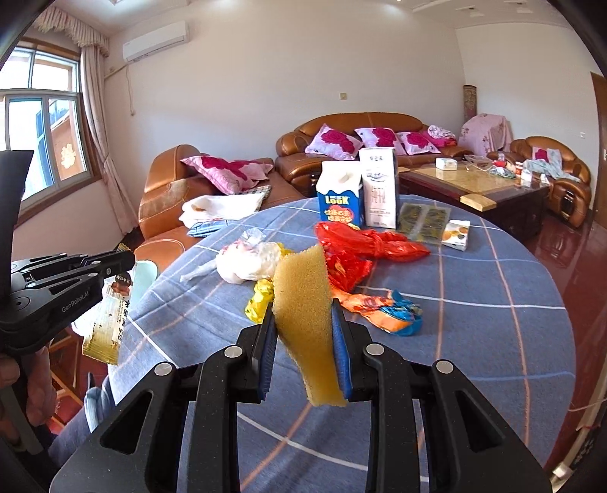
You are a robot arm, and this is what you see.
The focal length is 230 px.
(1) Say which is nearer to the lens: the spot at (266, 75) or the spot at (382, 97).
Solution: The spot at (266, 75).
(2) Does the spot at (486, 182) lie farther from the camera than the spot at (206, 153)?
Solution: Nope.
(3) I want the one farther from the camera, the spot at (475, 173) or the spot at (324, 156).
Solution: The spot at (324, 156).
